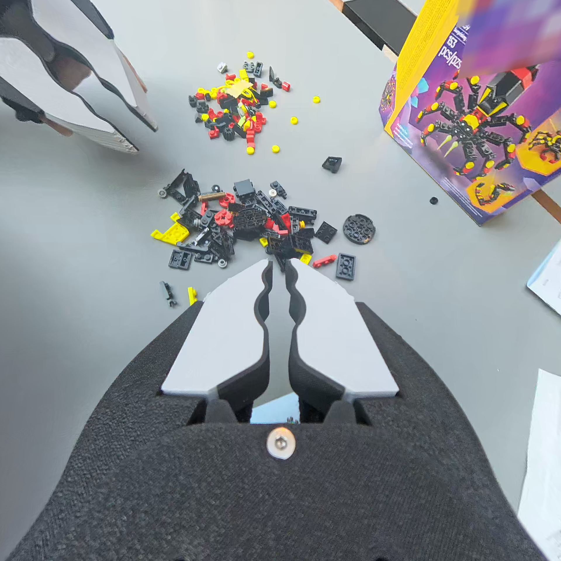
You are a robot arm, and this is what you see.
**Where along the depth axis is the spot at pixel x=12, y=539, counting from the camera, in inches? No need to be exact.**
Maybe 6 in.

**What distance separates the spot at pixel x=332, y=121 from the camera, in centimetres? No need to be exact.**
28 cm, roughly.

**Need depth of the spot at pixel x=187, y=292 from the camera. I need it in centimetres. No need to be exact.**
It's about 20 cm away.

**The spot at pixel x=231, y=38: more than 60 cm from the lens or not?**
No

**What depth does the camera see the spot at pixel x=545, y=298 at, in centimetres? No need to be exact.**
It's roughly 22 cm from the lens.

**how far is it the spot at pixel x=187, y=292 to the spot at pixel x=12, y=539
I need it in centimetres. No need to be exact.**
About 18 cm.

